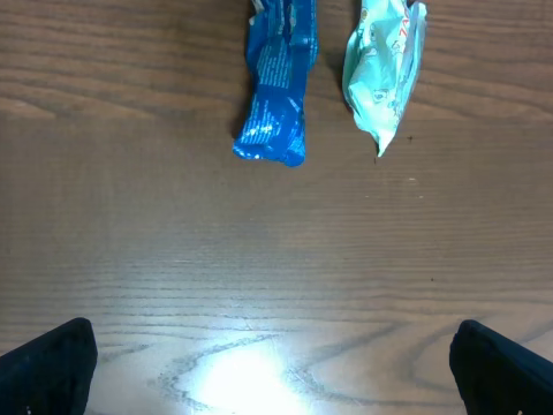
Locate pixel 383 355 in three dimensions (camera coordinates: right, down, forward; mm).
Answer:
(95, 132, 332)

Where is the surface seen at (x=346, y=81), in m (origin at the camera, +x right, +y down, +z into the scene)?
(0.056, -0.102, 0.304)

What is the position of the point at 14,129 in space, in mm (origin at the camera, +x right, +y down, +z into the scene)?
(-199, -59, 279)

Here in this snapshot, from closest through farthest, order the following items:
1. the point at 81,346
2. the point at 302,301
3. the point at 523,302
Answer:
1. the point at 81,346
2. the point at 302,301
3. the point at 523,302

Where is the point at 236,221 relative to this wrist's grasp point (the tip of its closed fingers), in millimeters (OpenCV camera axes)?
(-31, -22, 212)

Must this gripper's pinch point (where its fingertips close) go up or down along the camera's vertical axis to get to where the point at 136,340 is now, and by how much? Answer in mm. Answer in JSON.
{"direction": "down", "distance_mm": 73}

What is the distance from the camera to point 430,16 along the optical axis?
32.6 centimetres

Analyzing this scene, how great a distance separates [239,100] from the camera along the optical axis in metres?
0.30

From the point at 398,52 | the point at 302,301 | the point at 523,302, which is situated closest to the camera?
the point at 398,52

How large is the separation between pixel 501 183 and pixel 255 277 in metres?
0.24

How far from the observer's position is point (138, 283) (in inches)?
11.72

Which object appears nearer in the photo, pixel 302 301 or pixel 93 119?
pixel 93 119

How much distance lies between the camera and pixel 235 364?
1.025ft

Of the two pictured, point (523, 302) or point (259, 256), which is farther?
point (523, 302)

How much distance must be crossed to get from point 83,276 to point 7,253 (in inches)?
2.30

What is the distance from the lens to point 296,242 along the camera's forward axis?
31.6cm

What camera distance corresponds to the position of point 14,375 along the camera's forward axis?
0.07 meters

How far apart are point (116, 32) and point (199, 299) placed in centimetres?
22.0

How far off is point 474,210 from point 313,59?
0.20m

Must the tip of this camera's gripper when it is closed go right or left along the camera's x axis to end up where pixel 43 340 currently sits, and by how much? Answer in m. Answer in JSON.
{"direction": "left", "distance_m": 0.048}

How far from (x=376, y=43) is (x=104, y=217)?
9.78 inches

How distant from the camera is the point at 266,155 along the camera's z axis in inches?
11.46

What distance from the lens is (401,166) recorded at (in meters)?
0.33

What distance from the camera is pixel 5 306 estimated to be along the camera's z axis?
283 millimetres

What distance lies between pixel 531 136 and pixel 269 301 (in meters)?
0.28

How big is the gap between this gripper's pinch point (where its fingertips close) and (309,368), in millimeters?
252

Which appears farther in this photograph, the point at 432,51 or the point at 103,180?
the point at 432,51
